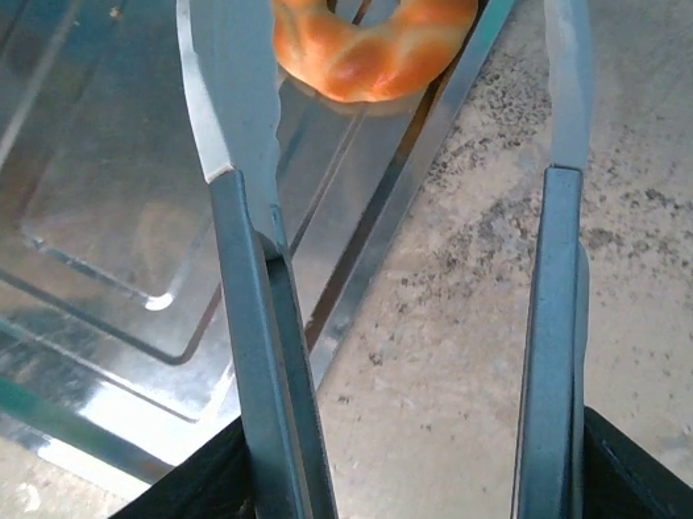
Should the end effector go left or right so it's aligned with the doughnut located at column 370, row 17?
Left, that's it.
how far ahead along the gripper direction is the doughnut located at column 370, row 17
I'd say 0.210 m.
Estimate the vertical offset, in the tool frame, from the end-effector axis to the doughnut located at column 370, row 17.
That's 0.060 m up, gripper frame.
